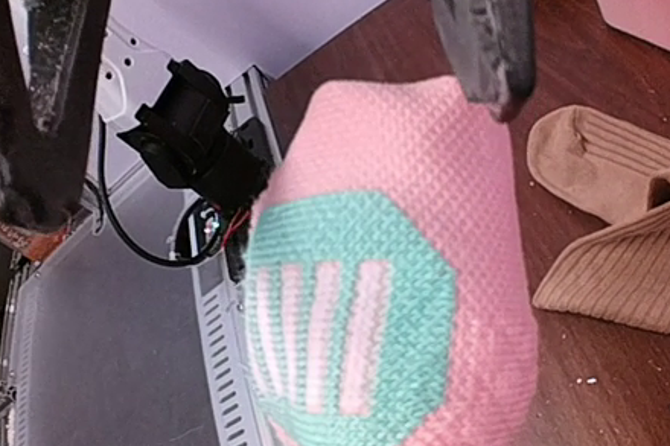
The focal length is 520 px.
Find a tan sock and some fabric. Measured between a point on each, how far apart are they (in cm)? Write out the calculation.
Tan sock: pixel (664, 195), depth ≈ 24.8 cm
Fabric: pixel (393, 332), depth ≈ 7.0 cm
Offset in the image plane ≈ 14.4 cm
Depth offset = 24.8 − 7.0 = 17.8 cm
Distance = √(offset in the image plane² + depth offset²) = √(14.4² + 17.8²) = 22.9 cm
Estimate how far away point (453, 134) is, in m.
0.08
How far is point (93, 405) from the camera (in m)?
0.44
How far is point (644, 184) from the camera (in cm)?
30.2
